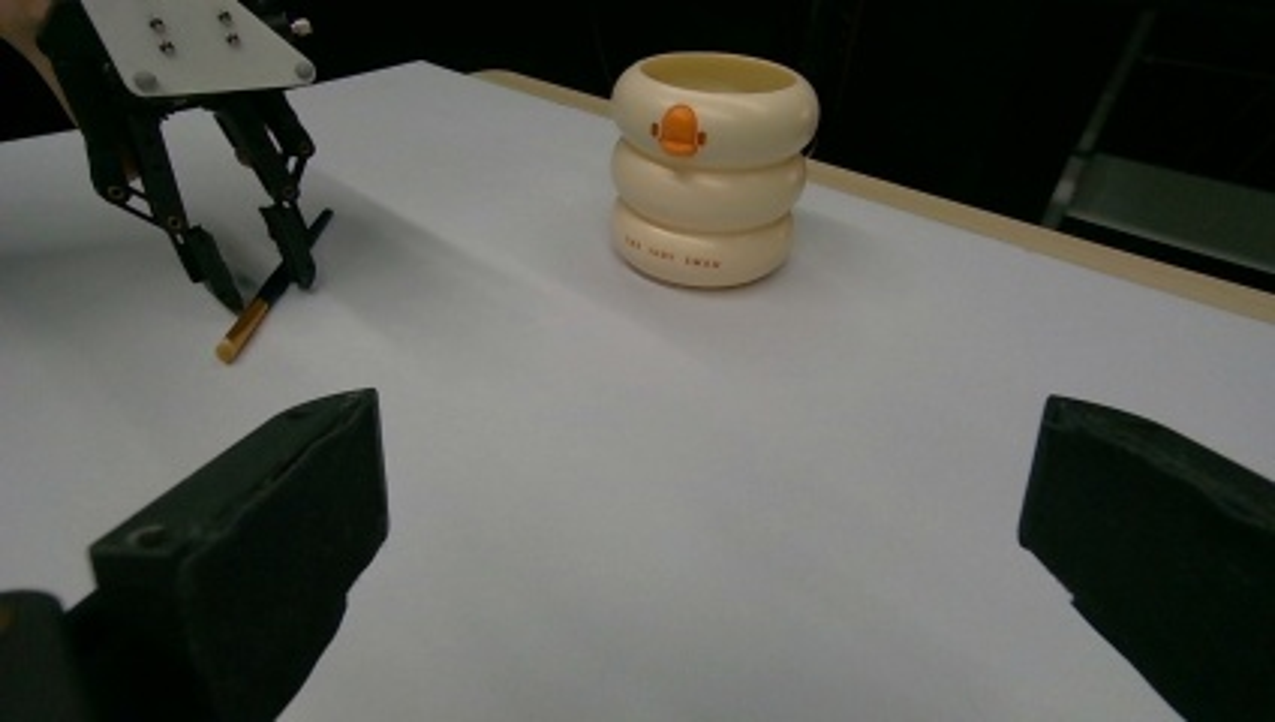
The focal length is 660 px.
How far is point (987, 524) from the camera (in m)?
0.227
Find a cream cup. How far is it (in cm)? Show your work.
Position in the image: (714, 109)
Edges: (611, 109), (816, 109)
Size in pixels = 816 - 611 = 205 px
Physical size ≈ 9.7 cm
Distance from the camera = focal length × physical size / size in pixels = 660 × 9.7 / 205 = 31.2 cm
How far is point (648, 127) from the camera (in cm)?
30.2
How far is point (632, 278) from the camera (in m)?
0.353
